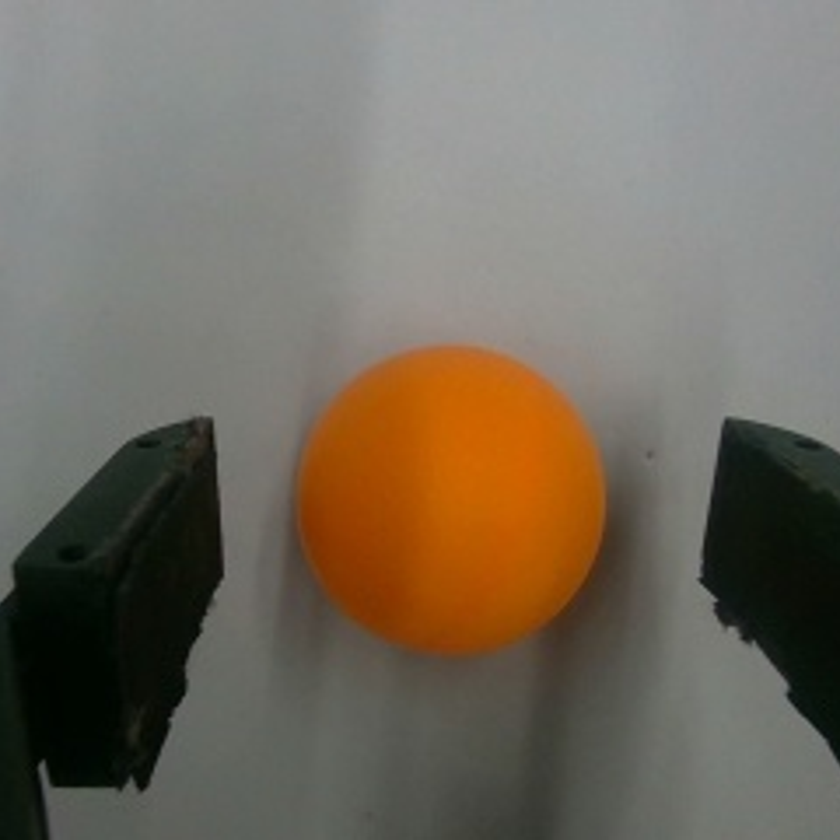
From this photo, how wide is the ball located at <453, 502>?
about 3.9 cm
Looking at this photo, what's the depth of the ball located at <453, 502>?
about 8.8 cm
